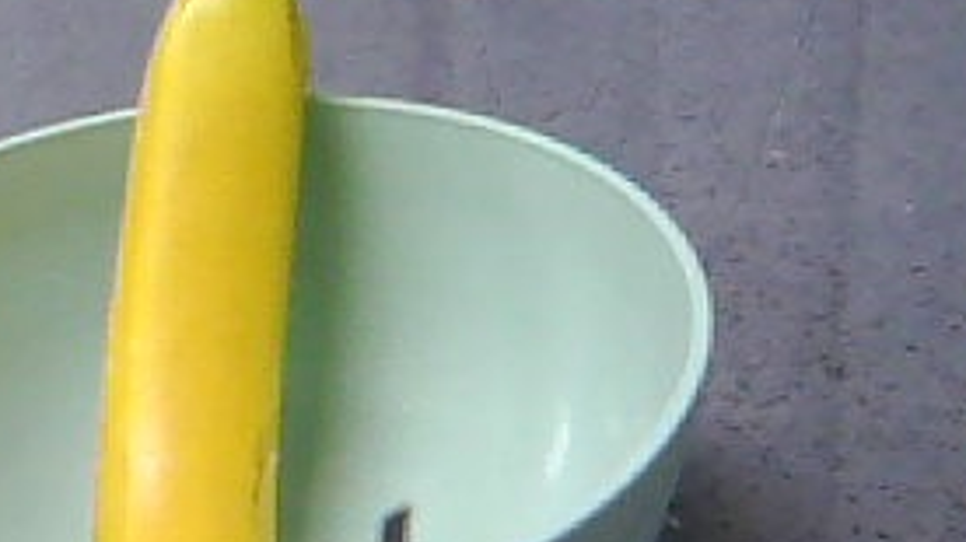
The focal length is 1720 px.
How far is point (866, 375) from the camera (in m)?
0.469
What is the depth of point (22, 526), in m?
0.402
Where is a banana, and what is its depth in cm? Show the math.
Position in the image: (201, 284)
Opposite edges: (117, 284), (288, 296)
Size in pixels = √((288 - 117)² + (296 - 284)²) = 171 px
True size ≈ 3.8 cm
Depth = focal length × true size / size in pixels = 1720 × 3.8 / 171 = 38.2 cm
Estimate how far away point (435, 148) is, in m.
0.408
